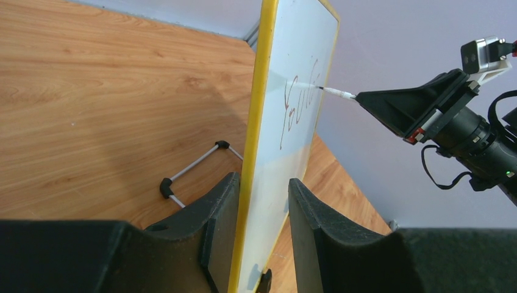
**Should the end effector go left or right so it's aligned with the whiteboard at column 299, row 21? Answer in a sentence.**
I'd say right.

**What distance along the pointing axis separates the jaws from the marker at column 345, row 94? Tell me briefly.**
Around 8.3 inches to go.

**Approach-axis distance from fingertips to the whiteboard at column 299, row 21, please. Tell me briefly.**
2.9 inches more.

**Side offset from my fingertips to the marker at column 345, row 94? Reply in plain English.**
4.3 inches right to line up with the marker at column 345, row 94.

